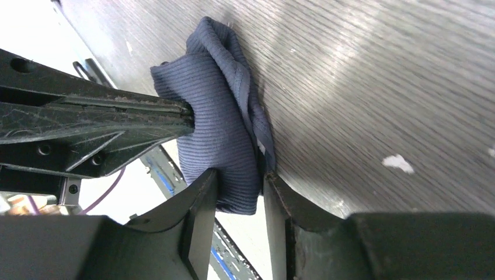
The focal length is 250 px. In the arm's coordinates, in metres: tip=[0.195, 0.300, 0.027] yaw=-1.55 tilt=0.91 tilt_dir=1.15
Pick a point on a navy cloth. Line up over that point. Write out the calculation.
Navy cloth: pixel (205, 80)
Going straight down, the gripper lands at: (239, 173)
Error right in the picture ≈ -0.017 m
Error up in the picture ≈ 0.054 m
Picture right, in the arm's axes = (cos(yaw), sin(yaw)) = (cos(-1.55), sin(-1.55)) = (0.021, -1.000)
Picture up, in the arm's axes = (-sin(yaw), cos(yaw)) = (1.000, 0.021)
Move = error right × picture right + error up × picture up = -0.017 × (0.021, -1.000) + 0.054 × (1.000, 0.021) = (0.054, 0.018) m
Goal = tip + move = (0.195, 0.300) + (0.054, 0.018) = (0.249, 0.318) m
Length of the move = √(0.054² + 0.018²) = 0.057 m
Lined up before the move (within 0.02 m)? 0.057 ≥ 0.02, so no
